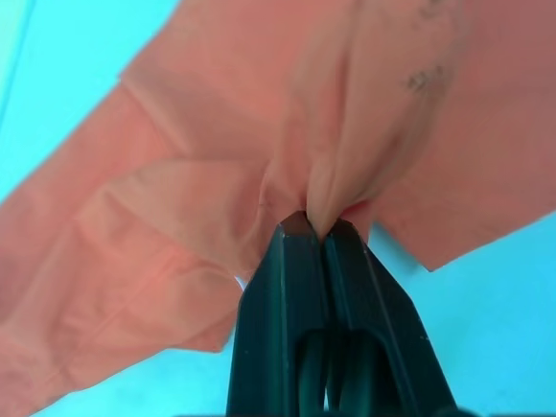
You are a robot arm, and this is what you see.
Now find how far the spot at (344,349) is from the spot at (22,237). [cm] around 19.2 cm
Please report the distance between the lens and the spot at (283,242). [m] around 0.073 m
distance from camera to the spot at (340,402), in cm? around 6.7 cm
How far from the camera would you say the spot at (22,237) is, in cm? around 19.1 cm
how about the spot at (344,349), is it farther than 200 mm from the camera no
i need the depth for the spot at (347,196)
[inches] around 3.0 in
